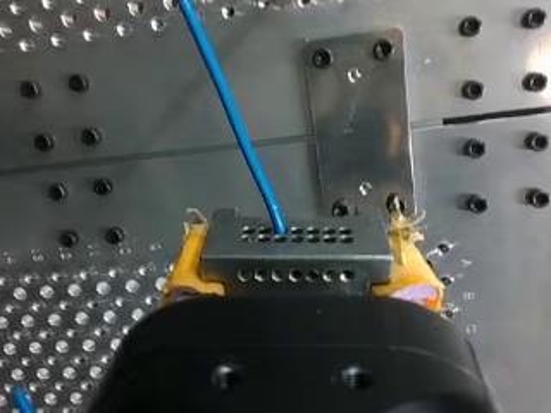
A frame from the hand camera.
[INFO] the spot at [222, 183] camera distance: 31 cm
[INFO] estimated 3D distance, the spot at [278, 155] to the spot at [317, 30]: 7 cm
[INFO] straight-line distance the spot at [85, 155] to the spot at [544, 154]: 27 cm
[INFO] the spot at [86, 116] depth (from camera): 32 cm
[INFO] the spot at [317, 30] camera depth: 29 cm
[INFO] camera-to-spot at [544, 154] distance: 28 cm
